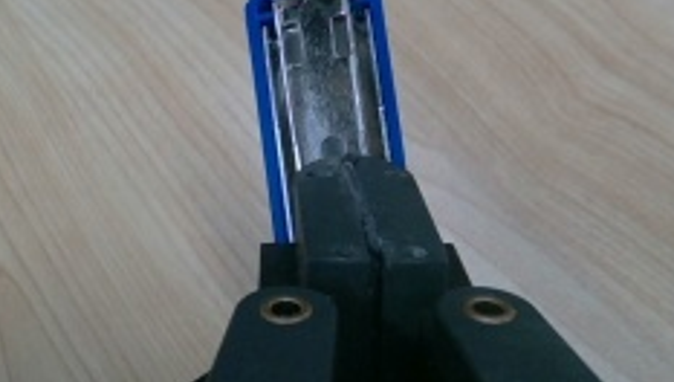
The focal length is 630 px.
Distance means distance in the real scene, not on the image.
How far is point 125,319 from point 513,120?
13.0 cm

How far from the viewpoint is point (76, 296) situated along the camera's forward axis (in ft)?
0.595

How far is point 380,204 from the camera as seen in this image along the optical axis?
9.1 cm

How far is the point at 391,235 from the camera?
0.084 m

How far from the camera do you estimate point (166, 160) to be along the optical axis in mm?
205

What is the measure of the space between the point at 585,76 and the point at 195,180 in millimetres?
129

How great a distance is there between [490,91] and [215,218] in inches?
3.80

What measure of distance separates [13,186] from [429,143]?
13.9 cm

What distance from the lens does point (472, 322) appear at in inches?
2.78

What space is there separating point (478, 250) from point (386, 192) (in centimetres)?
8.9

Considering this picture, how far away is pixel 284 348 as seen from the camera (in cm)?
6.3

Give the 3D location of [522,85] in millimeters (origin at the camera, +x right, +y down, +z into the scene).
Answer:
(59, -34, 205)

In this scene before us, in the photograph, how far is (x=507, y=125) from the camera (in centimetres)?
19.7

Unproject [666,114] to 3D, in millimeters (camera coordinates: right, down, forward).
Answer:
(98, -23, 193)

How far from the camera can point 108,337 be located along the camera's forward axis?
0.567ft

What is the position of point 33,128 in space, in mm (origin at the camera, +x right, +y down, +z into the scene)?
(-110, -22, 220)

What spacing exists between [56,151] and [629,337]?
18.4cm

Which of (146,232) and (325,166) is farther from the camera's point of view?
(146,232)

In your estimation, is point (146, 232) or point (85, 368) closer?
point (85, 368)

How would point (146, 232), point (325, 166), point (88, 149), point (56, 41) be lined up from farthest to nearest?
point (56, 41) > point (88, 149) > point (146, 232) > point (325, 166)

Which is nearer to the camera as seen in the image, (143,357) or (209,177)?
(143,357)

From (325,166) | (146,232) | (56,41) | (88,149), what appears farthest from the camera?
(56,41)

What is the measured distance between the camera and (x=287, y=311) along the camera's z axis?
0.230 ft
